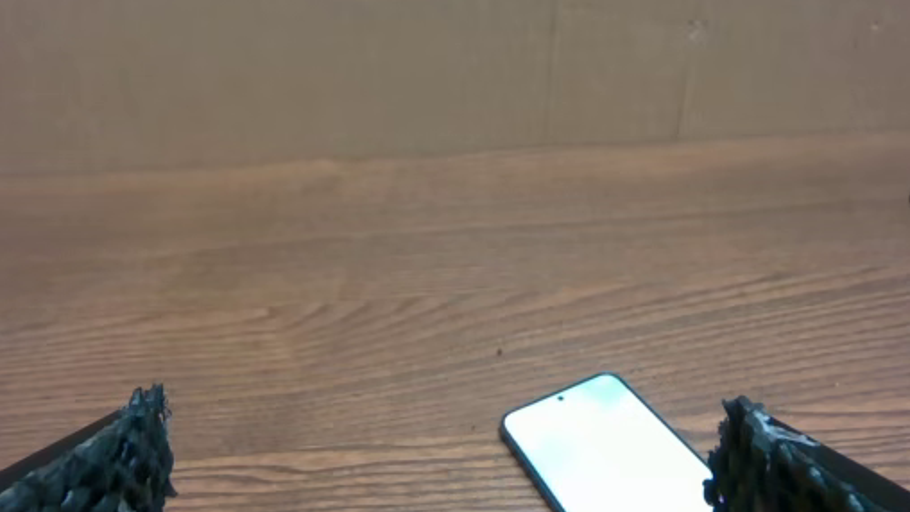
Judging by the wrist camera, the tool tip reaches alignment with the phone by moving down.
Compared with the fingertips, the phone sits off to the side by 79 mm to the right.
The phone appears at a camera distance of 271 mm.
